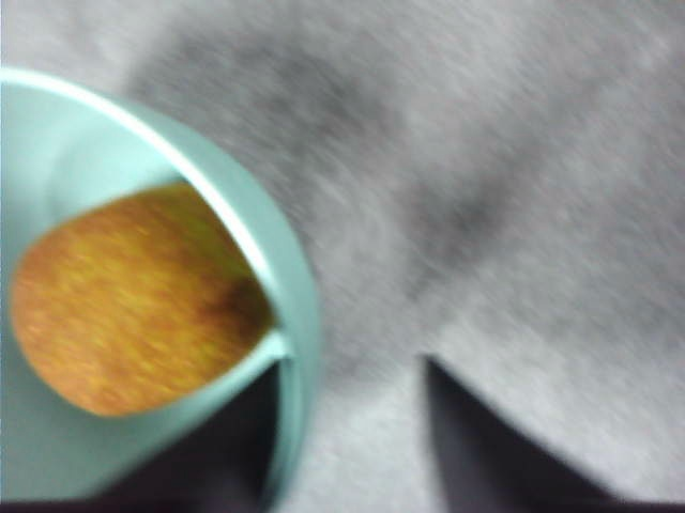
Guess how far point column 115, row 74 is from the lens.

14.4 cm or so.

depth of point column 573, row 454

Point column 573, row 454 sits about 14.0 cm away.

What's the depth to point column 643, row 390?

Roughly 12.9 cm from the viewpoint.

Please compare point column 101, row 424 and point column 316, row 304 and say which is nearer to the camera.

Point column 316, row 304, by the look of it.

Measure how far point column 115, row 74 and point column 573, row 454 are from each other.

About 17.4 cm, straight-line.

